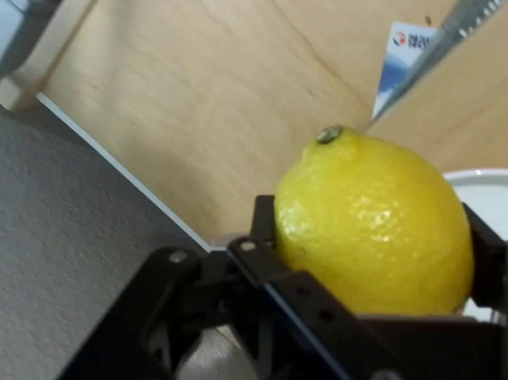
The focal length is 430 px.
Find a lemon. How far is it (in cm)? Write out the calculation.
Position in the image: (373, 232)
Endpoints: (291, 167), (469, 292)
Apparent size = sqrt((469 - 291)^2 + (292 - 167)^2) = 218 px
True size: about 6.9 cm
Distance from the camera = focal length * true size / apparent size = 430 * 6.9 / 218 = 13.6 cm
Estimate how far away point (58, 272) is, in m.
0.424
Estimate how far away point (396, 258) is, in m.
0.123
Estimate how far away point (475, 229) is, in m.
0.142
